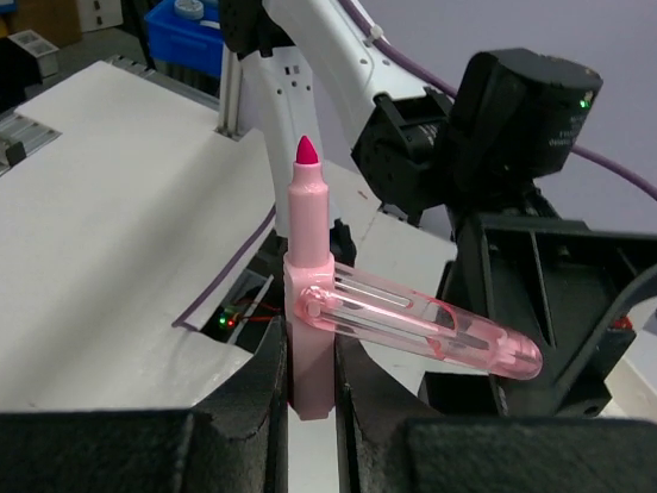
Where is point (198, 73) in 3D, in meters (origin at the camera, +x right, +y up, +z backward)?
(-0.286, 0.380, -1.031)

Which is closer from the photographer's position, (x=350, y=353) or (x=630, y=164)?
(x=350, y=353)

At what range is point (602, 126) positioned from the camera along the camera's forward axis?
62.1 cm

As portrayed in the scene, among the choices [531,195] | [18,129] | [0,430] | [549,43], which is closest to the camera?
[0,430]

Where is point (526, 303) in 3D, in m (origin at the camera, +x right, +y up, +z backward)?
(0.074, -0.021, -0.175)

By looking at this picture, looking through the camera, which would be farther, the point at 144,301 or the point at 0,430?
the point at 144,301

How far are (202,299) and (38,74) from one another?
200.1 centimetres

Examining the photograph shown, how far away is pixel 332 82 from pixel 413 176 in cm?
12.4

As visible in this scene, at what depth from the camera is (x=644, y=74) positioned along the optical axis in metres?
0.565

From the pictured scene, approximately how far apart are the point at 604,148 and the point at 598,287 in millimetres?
545

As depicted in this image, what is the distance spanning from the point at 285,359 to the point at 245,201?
637 mm

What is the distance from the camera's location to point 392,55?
363 mm

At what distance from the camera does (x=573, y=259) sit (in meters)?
0.192

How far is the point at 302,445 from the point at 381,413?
482 mm

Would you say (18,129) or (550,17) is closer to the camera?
(550,17)

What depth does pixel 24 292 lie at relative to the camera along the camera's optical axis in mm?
555

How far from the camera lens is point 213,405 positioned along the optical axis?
0.080 m

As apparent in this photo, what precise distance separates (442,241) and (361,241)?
143 mm

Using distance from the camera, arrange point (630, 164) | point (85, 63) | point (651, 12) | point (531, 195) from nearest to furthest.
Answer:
point (531, 195)
point (651, 12)
point (630, 164)
point (85, 63)

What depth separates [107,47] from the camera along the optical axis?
2.421 meters

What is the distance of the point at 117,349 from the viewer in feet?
1.751

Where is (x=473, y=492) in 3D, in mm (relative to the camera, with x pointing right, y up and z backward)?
(10, -16, -30)

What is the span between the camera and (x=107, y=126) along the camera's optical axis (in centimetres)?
77.6
